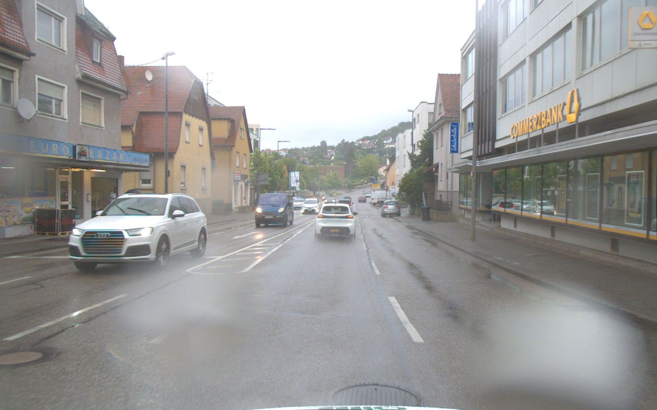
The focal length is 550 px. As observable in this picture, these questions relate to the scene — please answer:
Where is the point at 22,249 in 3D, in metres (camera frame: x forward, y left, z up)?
(17.21, 9.70, -1.41)

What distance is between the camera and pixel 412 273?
42.3ft

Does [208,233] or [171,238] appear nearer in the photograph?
[171,238]

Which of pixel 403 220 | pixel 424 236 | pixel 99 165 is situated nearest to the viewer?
pixel 99 165

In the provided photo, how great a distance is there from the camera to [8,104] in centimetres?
2101

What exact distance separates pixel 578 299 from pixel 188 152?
3441 cm

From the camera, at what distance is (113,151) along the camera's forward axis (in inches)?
986

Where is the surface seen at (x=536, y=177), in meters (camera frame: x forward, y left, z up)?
(21.85, -7.99, 0.89)

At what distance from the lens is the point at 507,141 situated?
2493 centimetres

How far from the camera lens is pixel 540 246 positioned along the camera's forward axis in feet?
62.0

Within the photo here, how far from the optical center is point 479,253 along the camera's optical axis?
17235mm

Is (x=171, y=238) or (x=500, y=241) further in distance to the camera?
(x=500, y=241)

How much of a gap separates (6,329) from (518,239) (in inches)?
771

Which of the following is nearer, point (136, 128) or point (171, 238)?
point (171, 238)

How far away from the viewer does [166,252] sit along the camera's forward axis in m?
12.6

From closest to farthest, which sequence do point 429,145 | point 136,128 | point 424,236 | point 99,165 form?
point 99,165
point 424,236
point 136,128
point 429,145

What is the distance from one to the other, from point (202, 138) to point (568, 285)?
36.8 m

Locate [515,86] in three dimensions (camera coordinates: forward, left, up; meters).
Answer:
(24.37, -8.01, 4.83)

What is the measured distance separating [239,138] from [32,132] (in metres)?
36.0

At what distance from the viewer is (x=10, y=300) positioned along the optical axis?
29.4ft

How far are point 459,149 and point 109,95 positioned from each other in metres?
22.1

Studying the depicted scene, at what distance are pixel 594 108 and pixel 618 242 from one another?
3.60 meters

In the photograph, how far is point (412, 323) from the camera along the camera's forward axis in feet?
24.2
